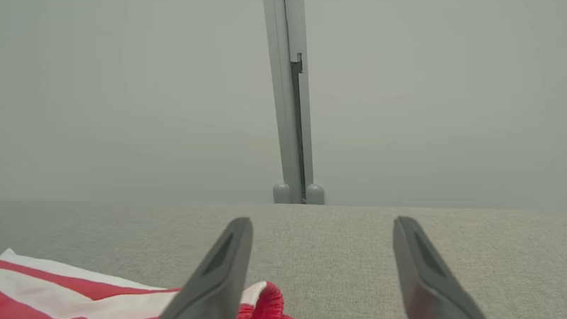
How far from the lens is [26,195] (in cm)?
94.3

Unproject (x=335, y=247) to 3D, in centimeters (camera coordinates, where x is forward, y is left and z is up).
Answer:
(32.9, -4.9, -8.5)

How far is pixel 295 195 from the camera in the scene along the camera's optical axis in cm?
77.3

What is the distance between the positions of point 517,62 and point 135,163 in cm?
79.5

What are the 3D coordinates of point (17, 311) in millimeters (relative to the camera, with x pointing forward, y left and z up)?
(256, 192, -110)

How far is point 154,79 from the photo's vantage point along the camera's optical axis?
741 millimetres

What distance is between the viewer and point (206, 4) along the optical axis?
66.4cm

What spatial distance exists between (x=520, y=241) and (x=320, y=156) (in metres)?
0.446

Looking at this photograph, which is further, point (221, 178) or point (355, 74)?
point (221, 178)

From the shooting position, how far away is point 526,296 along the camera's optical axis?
9.73 inches

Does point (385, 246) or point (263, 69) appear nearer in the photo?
point (385, 246)

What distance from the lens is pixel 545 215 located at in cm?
36.6

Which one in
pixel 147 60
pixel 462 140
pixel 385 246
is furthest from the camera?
pixel 147 60

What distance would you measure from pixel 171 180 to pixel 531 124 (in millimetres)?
748

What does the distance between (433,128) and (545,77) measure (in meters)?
0.200

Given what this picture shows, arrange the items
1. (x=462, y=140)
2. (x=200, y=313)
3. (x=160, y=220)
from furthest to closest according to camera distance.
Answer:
(x=462, y=140) > (x=160, y=220) > (x=200, y=313)

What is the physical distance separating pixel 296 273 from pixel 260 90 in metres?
0.472

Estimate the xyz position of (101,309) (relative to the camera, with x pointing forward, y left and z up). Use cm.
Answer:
(25.0, 12.9, -10.7)

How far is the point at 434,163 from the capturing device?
0.667 meters

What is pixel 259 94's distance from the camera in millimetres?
704

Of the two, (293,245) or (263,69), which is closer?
(293,245)

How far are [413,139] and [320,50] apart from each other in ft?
0.790

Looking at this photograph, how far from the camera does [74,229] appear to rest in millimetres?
414
